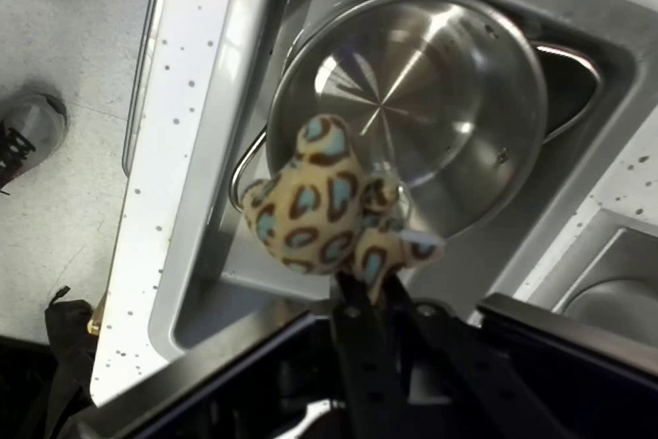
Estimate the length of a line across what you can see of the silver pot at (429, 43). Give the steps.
Real size ≈ 11.6 cm
Opposite edges: (275, 94), (544, 130)
Size in pixels = √((544 − 275)² + (130 − 94)²) = 271 px
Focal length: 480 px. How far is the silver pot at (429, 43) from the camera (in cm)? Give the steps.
Depth = focal length × real size / size in pixels = 480 × 11.6 / 271 = 20.5 cm
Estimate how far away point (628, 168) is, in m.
0.221
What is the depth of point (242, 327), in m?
0.117
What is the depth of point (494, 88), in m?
0.206
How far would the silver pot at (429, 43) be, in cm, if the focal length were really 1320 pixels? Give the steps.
Depth = focal length × real size / size in pixels = 1320 × 11.6 / 271 = 56.5 cm
